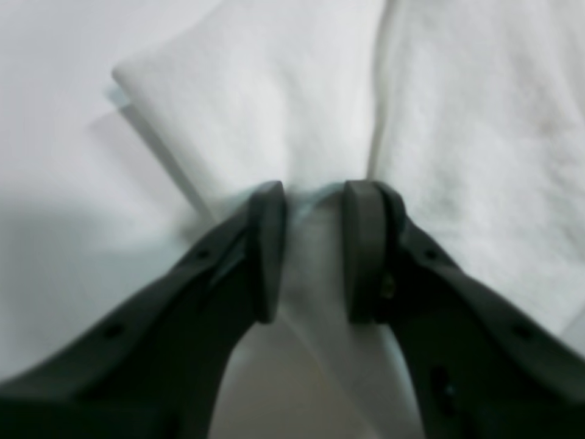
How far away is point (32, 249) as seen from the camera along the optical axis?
12.5 cm

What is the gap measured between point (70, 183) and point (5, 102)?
40 millimetres

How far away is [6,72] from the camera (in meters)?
0.132

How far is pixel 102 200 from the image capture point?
0.408ft

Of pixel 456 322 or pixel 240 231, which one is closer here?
pixel 456 322

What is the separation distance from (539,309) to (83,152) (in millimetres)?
174

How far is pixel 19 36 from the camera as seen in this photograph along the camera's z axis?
0.436 ft

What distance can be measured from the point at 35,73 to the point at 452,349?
16.5cm

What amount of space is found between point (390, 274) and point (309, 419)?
0.070m

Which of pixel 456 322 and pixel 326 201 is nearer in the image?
pixel 456 322

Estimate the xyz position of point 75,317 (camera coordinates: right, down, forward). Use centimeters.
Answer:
(-7.5, 3.5, 12.2)

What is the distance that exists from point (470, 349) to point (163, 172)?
4.46 inches

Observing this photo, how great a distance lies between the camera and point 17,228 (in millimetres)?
126

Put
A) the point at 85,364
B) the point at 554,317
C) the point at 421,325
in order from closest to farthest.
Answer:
1. the point at 85,364
2. the point at 421,325
3. the point at 554,317

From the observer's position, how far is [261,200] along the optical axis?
96mm

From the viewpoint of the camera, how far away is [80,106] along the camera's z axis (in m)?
0.129

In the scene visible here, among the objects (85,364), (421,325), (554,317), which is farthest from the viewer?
(554,317)

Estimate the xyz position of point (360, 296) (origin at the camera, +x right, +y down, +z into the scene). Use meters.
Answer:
(0.020, 0.022, 0.093)

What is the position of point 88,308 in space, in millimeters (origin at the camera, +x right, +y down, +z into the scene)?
(-71, 31, 122)

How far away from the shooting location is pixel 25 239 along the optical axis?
12.5cm

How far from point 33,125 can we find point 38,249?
4.5 cm

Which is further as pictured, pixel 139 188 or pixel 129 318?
pixel 139 188

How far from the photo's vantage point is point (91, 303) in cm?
12.2
